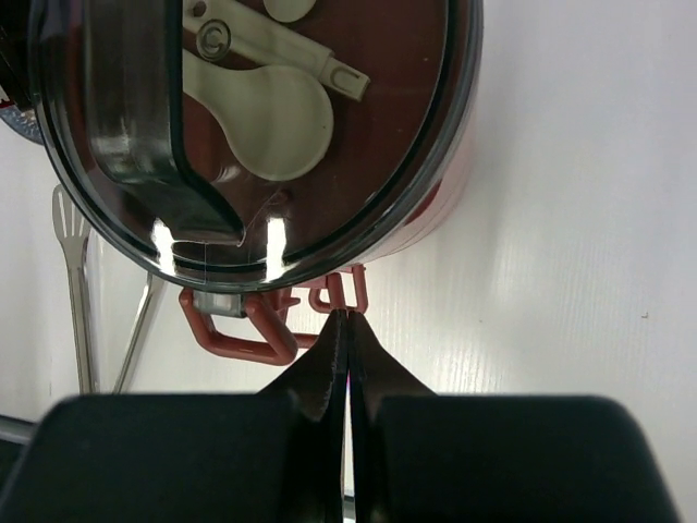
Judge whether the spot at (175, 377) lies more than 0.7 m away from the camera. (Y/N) N
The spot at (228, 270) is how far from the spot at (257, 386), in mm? 311 mm
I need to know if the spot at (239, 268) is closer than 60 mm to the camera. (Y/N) N
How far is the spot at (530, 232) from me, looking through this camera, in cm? 33 cm
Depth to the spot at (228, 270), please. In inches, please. 5 in
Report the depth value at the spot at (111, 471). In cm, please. 3 cm
